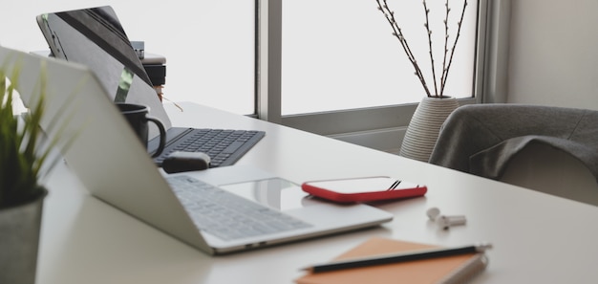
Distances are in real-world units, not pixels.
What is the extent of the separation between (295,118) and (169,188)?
2.23 metres

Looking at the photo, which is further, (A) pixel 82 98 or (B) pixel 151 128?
(B) pixel 151 128

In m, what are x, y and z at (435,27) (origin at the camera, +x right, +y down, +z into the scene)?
(0.60, -0.51, 3.34)

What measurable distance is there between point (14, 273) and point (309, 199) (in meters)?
0.49

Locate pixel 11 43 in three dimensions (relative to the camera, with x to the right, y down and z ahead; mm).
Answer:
(-866, -297, 2271)

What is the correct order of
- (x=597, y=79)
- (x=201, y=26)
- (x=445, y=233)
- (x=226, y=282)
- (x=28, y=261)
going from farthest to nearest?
1. (x=597, y=79)
2. (x=201, y=26)
3. (x=445, y=233)
4. (x=226, y=282)
5. (x=28, y=261)

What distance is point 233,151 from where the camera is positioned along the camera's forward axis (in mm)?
1331

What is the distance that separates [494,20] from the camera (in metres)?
3.47

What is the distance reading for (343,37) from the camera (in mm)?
3047

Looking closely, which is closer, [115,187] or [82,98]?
[82,98]

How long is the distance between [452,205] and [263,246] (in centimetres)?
31

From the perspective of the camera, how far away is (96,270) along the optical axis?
76 cm

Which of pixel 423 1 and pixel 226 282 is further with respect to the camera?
pixel 423 1

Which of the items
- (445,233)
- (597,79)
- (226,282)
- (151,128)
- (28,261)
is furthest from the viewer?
(597,79)

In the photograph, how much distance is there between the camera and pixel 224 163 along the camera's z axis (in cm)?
125

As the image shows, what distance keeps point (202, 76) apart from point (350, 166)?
159 cm

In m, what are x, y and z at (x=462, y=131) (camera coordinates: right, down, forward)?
(0.42, -0.03, 1.93)

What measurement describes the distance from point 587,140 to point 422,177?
0.85 m

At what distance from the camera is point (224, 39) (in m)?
2.76

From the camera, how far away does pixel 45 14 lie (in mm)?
1389

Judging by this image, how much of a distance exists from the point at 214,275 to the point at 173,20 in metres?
1.98

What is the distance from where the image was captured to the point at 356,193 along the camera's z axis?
38.8 inches

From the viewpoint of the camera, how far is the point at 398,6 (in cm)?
319
